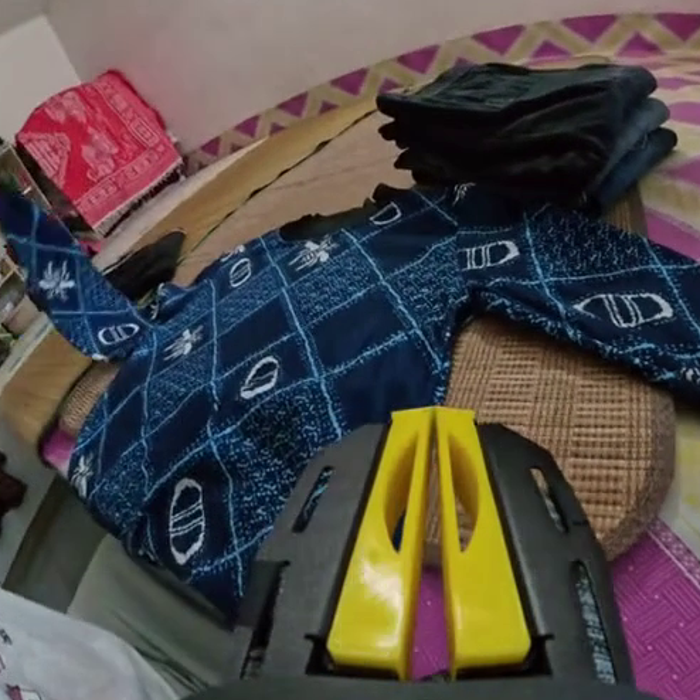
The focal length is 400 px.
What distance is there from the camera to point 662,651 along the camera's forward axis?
133mm

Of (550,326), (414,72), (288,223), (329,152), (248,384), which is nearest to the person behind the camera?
(550,326)

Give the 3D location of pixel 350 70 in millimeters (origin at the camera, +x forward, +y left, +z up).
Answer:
(2048, 69, 1603)

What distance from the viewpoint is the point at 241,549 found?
320mm

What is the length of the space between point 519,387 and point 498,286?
0.125 meters

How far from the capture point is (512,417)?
0.933 feet

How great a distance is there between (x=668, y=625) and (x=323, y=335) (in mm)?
426

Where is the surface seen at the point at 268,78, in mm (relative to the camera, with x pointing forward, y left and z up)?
(2308, 589, 1737)

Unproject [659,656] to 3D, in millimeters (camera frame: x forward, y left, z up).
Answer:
(132, -167, -169)

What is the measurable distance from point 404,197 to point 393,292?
246 millimetres

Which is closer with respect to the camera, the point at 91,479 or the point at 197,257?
the point at 91,479

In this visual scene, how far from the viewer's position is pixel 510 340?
1.136ft

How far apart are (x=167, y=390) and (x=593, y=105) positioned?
67.9cm

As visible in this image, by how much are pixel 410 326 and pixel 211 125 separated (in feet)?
10.125

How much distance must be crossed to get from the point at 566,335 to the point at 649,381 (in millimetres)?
79

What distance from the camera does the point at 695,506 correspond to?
17.6cm

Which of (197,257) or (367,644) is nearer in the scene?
(367,644)

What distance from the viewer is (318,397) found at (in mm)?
378

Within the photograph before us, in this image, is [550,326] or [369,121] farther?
[369,121]

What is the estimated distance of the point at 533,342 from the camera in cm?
33.1

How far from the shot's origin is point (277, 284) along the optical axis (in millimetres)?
631

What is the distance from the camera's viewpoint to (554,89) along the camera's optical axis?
43.4 cm

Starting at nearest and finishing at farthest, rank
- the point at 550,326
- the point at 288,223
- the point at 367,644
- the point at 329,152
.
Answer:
the point at 367,644 < the point at 550,326 < the point at 288,223 < the point at 329,152
